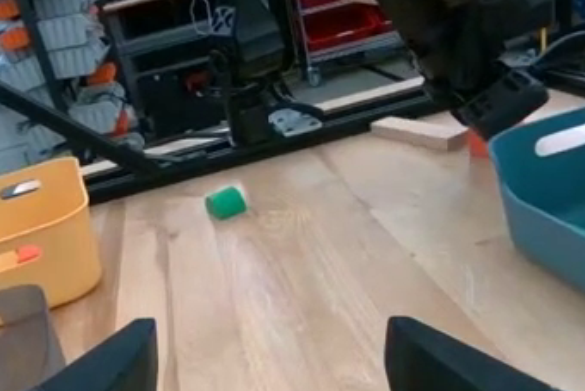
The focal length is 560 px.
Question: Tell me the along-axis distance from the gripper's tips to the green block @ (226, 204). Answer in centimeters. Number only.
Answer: 43.8

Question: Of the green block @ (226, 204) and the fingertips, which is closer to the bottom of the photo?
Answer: The fingertips

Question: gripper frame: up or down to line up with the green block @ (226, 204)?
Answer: down

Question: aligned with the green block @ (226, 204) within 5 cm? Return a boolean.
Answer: False

